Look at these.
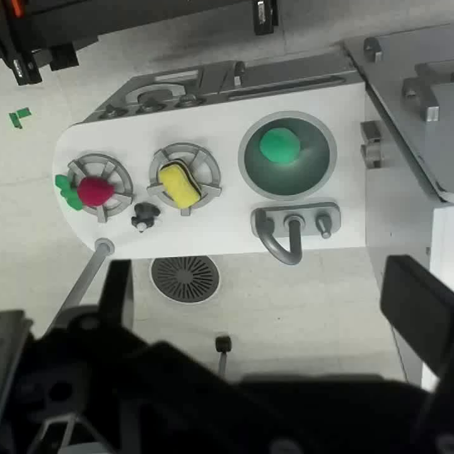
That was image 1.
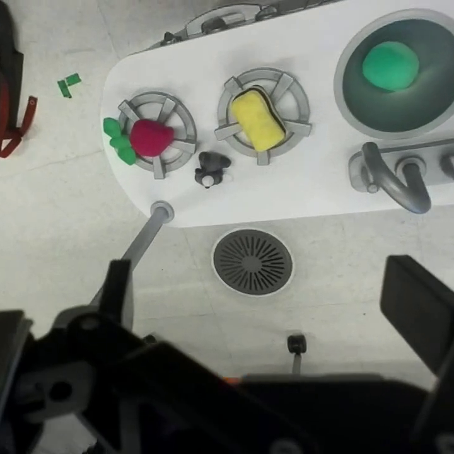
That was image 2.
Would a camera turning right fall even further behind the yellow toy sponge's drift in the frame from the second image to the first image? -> yes
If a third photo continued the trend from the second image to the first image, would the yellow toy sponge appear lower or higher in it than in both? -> lower
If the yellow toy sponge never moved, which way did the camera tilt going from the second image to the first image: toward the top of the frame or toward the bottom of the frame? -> toward the top of the frame
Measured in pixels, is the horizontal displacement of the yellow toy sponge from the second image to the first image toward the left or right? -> left
